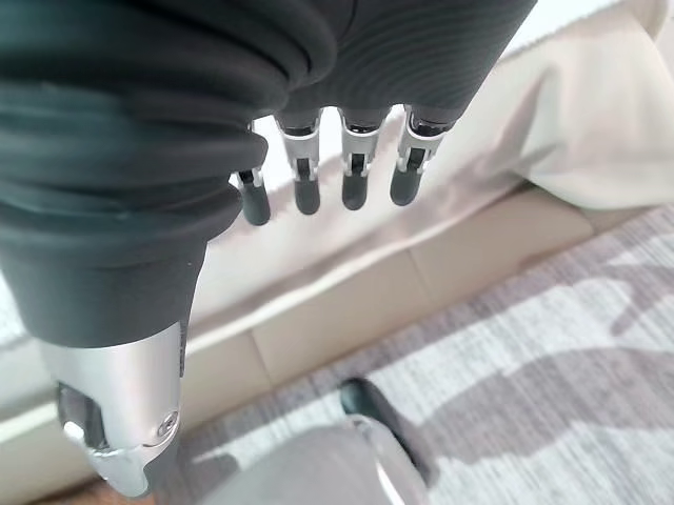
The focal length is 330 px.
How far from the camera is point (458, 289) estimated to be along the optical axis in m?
0.392

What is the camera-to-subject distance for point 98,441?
0.064 meters

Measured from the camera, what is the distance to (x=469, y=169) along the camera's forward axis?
314mm

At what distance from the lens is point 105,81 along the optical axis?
0.040m

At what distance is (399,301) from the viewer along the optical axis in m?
0.383

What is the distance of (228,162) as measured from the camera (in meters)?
0.060

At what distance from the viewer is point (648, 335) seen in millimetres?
582

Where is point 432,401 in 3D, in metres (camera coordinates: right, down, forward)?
(0.194, 0.233, 0.583)

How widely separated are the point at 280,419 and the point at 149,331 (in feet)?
1.956

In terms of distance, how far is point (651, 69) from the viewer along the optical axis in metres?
0.300

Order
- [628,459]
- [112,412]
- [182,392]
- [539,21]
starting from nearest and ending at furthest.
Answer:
[112,412]
[539,21]
[182,392]
[628,459]

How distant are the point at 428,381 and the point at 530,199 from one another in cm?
35.3

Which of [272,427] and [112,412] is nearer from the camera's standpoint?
[112,412]

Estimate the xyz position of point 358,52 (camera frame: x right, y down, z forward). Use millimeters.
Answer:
(8, -50, 76)

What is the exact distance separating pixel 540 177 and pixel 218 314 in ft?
1.272

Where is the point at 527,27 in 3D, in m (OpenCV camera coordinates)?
(0.143, -0.169, 0.228)

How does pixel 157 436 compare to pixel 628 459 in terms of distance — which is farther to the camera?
pixel 628 459

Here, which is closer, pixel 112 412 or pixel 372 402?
pixel 112 412

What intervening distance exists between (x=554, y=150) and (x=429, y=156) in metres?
0.275

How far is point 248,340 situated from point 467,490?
46.1 cm

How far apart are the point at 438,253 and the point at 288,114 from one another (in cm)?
31.1

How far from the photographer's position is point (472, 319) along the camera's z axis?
61.4cm

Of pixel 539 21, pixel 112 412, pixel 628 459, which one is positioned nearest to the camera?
pixel 112 412
